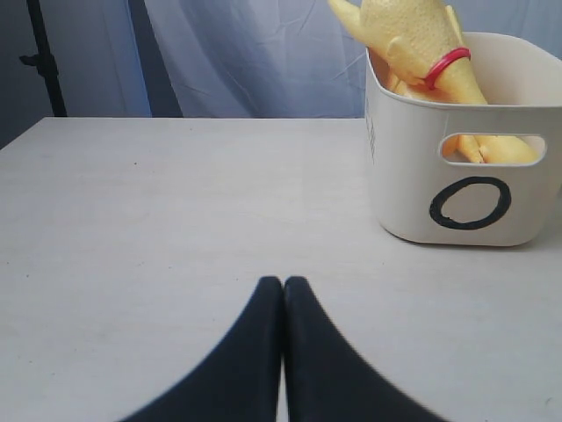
| estimated 3D distance, the surface at [126, 32] to the dark stand near [44, 61] (m) | 0.200 |
| the dark stand near [44, 61] distance from lens (m) | 0.796 |
| line length the surface at [95, 386] to the surface at [432, 60] (m) | 0.423 |
| lens-to-surface at [110, 153] distance (m) | 0.614 |
| further back: the surface at [490, 345] or the surface at [432, 60] | surface at [432, 60] |
| the surface at [95, 386] camera distance (m) | 0.308 |
